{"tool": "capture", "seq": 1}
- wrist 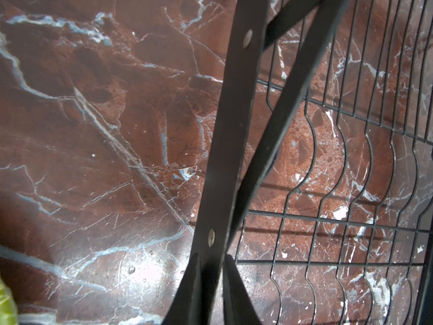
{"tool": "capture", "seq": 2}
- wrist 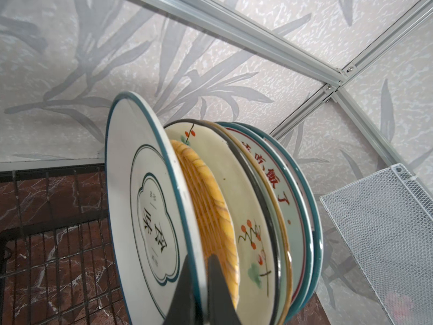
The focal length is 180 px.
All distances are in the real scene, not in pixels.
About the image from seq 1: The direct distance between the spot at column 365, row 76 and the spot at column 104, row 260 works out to 29.4 centimetres.
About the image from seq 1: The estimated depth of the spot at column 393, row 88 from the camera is 21.3 centimetres.
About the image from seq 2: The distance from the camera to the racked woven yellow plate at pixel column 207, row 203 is 12.1 centimetres.
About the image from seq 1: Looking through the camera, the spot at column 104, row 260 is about 13.0 centimetres away.
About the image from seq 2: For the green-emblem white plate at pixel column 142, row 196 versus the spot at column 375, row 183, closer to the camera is the green-emblem white plate at pixel column 142, row 196.
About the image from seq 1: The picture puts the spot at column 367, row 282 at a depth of 21.9 centimetres.
